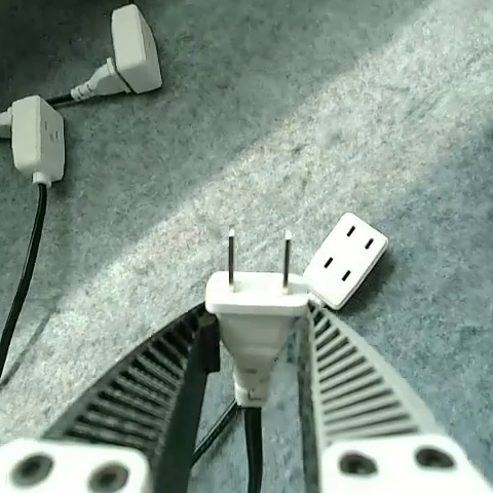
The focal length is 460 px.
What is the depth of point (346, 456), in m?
0.07
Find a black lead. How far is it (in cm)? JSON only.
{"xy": [32, 247], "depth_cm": 28.1}
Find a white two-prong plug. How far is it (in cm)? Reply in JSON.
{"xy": [252, 296], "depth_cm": 11.4}
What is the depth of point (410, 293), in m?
0.27
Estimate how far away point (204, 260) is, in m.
0.28
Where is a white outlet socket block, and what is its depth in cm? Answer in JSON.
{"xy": [346, 260], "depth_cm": 25.4}
